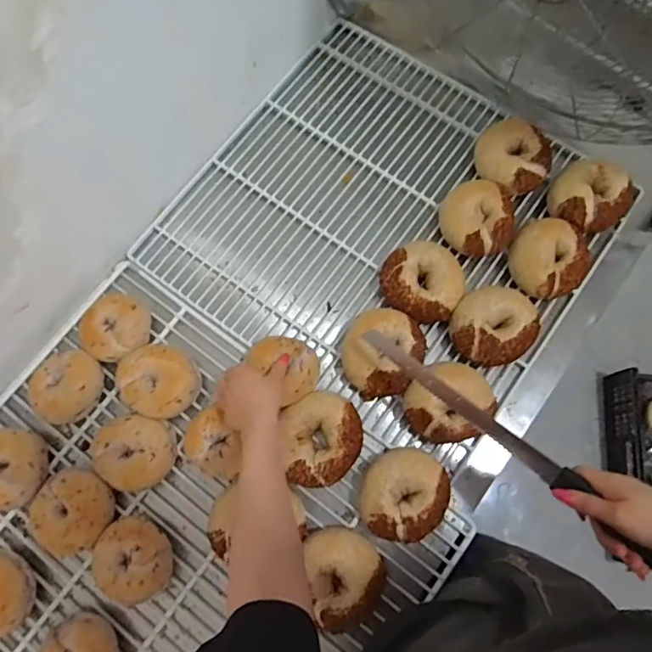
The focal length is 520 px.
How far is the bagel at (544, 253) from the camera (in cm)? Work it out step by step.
Edge pixels: (507, 258), (591, 258)
Physical span ≈ 11.7 cm
Span in the image = 591 - 507 = 84 px
Distance from the camera = focal length * physical span / span in the image = 520 * 11.7 / 84 = 72.4 cm
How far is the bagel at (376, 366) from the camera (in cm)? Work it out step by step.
Edge pixels: (383, 308), (383, 397)
Physical span ≈ 12.2 cm
Span in the image = 397 - 308 = 89 px
Distance from the camera = focal length * physical span / span in the image = 520 * 12.2 / 89 = 71.3 cm
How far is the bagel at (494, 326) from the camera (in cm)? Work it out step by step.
Edge pixels: (447, 327), (540, 327)
Physical span ≈ 12.5 cm
Span in the image = 540 - 447 = 93 px
Distance from the camera = focal length * physical span / span in the image = 520 * 12.5 / 93 = 69.9 cm
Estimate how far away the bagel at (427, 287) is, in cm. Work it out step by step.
Edge pixels: (378, 281), (465, 281)
Physical span ≈ 12.1 cm
Span in the image = 465 - 378 = 87 px
Distance from the camera = focal length * physical span / span in the image = 520 * 12.1 / 87 = 72.3 cm
